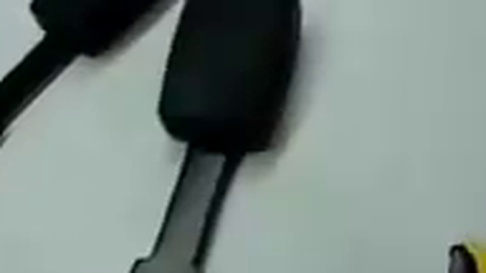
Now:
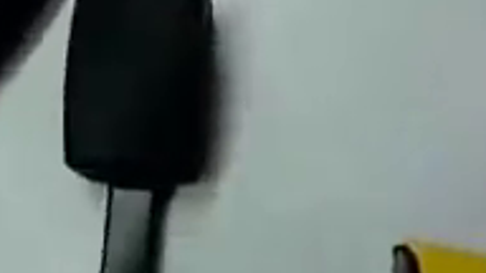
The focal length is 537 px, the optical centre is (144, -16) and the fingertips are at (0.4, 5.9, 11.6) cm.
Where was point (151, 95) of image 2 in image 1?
[241, 67]
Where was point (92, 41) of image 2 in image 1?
[196, 25]
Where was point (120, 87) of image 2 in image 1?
[215, 63]
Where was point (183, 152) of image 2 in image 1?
[259, 119]
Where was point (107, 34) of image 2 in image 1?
[210, 21]
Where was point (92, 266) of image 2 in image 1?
[159, 208]
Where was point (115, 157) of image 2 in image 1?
[204, 114]
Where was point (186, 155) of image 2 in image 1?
[260, 125]
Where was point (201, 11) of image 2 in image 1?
[291, 13]
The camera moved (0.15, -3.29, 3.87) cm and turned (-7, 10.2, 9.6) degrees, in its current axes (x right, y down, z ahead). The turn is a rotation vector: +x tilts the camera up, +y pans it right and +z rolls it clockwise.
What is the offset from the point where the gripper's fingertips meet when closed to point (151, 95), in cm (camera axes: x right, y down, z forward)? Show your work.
In image 1: (241, 67)
Lens distortion: small
With the camera's turn undone = (241, 67) rotated by (7, -10.2, -9.6) degrees = (151, -9)
Shift in y = -9 - 95 = -104 px
Pixels from centre = -9 - (-16) = 7 px
Depth = (focal length * move down - pixels from centre * move ahead) / shift = (537 * (-3.29) - 7 * 3.87) / (-104) = (-1766.73 - 27.09) / (-104) = -1793.82 / (-104) = 17.2 cm
Right of the camera = (x - centre x) * depth / focal length = (151 - 144) * 17.2 / 537 = 0.2 cm
Down from the camera = (y - centre y) * depth / focal length = (95 - (-16)) * 17.2 / 537 = 3.6 cm
Offset = (right, down, depth) - fingertips = (0.2, 3.6, 17.2) - (0.4, 5.9, 11.6) = (-0.2, -2.3, 5.6) cm
Between the fingers? no
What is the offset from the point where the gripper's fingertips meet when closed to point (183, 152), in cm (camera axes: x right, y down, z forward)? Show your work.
In image 1: (259, 119)
Lens distortion: small
With the camera's turn undone = (259, 119) rotated by (7, -10.2, -9.6) degrees = (175, 37)
Shift in y = 37 - 152 = -115 px
Pixels from centre = 37 - (-16) = 53 px
Depth = (focal length * move down - pixels from centre * move ahead) / shift = (537 * (-3.29) - 53 * 3.87) / (-115) = (-1766.73 - 205.11) / (-115) = -1971.84 / (-115) = 17.1 cm
Right of the camera ≈ 1.3 cm
Down from the camera ≈ 5.6 cm
Offset = (right, down, depth) - fingertips = (1.3, 5.6, 17.1) - (0.4, 5.9, 11.6) = (0.9, -0.3, 5.5) cm
Between the fingers? no
